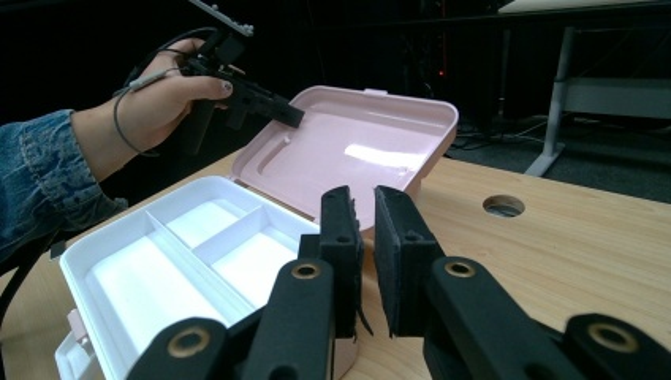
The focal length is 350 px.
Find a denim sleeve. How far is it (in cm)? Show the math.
Location: (54, 200)
Opposite edges: (24, 122), (63, 230)
Size in pixels = √((63 - 24)² + (230 - 122)²) = 115 px
Actual size ≈ 10.5 cm
Distance from the camera = focal length × actual size / size in pixels = 350 × 10.5 / 115 = 32.0 cm
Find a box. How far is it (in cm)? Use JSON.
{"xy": [185, 260], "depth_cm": 28.8}
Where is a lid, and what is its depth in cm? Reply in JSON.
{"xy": [371, 138], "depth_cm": 38.3}
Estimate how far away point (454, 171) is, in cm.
53.7
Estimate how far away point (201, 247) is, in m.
0.28
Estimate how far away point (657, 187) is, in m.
1.37
